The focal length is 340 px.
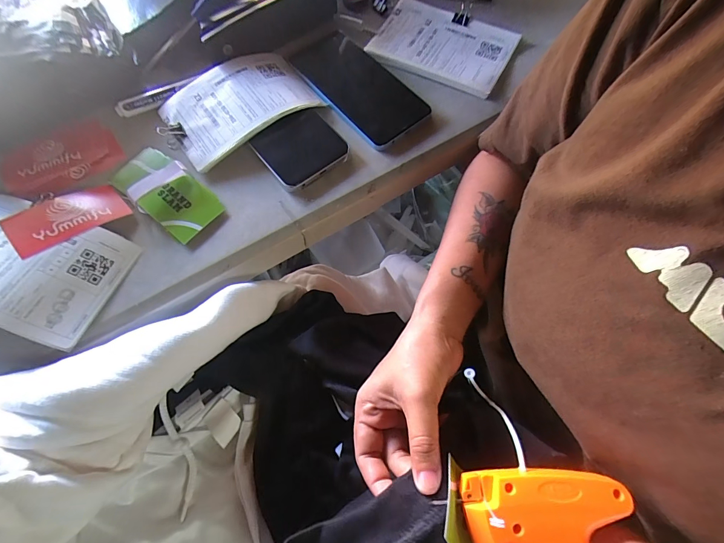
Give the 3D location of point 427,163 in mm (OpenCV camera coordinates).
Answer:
(67, -110, 349)

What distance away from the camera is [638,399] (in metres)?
0.191

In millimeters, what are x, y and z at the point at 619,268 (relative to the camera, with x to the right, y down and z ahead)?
(144, -2, 191)

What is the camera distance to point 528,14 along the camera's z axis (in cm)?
41.2

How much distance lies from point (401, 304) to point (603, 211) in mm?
247

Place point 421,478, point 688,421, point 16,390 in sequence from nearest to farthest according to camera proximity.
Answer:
1. point 688,421
2. point 421,478
3. point 16,390

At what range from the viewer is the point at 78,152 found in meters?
0.338

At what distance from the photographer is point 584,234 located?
207 millimetres

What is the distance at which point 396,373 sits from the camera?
10.19 inches

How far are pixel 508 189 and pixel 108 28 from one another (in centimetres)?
43.8

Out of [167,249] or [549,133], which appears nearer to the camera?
[549,133]

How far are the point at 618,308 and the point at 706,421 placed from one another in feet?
0.208

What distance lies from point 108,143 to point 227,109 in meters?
0.127

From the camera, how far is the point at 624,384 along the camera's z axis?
7.68 inches

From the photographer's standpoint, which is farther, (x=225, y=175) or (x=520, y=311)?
(x=225, y=175)

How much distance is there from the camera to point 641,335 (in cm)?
18.5

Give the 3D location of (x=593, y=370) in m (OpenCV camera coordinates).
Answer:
(0.141, 0.061, 0.209)

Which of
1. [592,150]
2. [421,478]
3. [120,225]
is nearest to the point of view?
[592,150]

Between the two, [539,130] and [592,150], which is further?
[539,130]

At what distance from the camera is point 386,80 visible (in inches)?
14.79

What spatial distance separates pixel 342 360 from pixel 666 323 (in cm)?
23.1

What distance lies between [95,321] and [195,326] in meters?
0.089

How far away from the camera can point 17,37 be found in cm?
30.3
